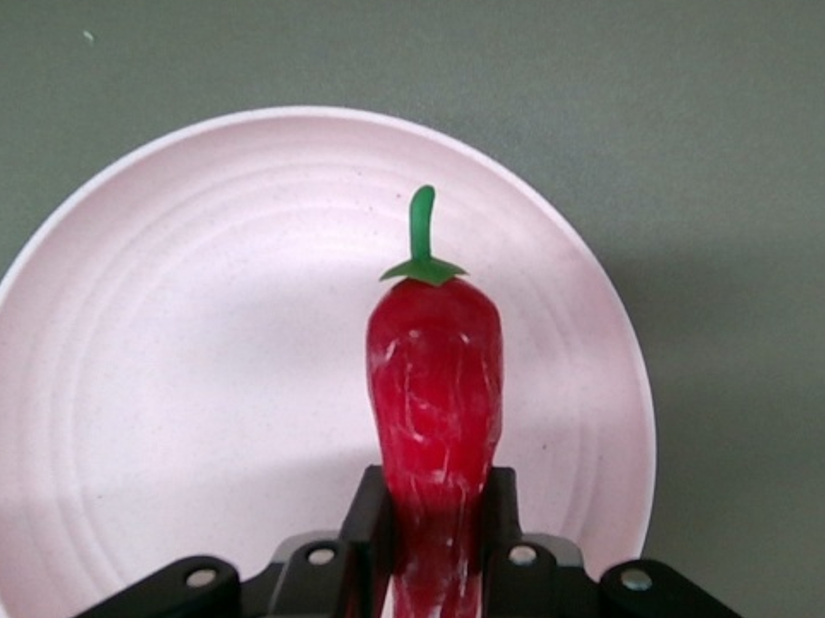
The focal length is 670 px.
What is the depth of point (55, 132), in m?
0.211
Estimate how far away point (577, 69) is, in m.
0.211
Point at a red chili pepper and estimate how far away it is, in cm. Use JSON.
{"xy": [433, 326], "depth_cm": 14.7}
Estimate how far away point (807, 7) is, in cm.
21.2
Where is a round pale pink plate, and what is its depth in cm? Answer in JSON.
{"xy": [163, 398], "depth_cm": 20.6}
